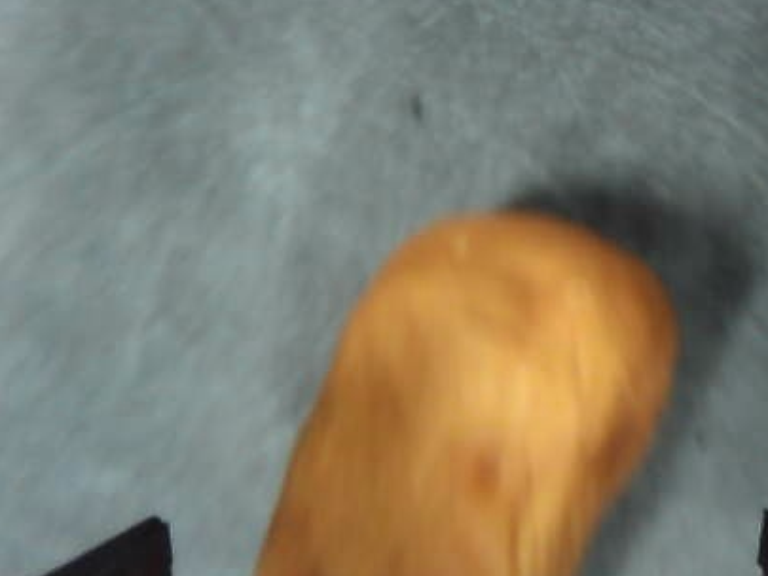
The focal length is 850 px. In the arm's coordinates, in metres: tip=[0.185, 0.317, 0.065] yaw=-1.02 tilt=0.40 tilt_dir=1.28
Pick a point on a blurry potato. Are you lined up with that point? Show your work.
Blurry potato: pixel (469, 482)
Spot straight below the gripper: (471, 543)
Gap right in the image ≈ 0.002 m
Gap up in the image ≈ 0.011 m
Image right, in the arm's axes = (cos(yaw), sin(yaw)) = (cos(-1.02), sin(-1.02)) = (0.523, -0.852)
Image up, in the arm's axes = (-sin(yaw), cos(yaw)) = (0.852, 0.523)
Move = gap right × image right + gap up × image up = 0.002 × (0.523, -0.852) + 0.011 × (0.852, 0.523) = (0.010, 0.004) m
New position = tip + move = (0.185, 0.317) + (0.010, 0.004) = (0.195, 0.321) m
Distance to move = √(0.010² + 0.004²) = 0.011 m
Lined up (within 0.02 m)? 0.011 < 0.02, so yes
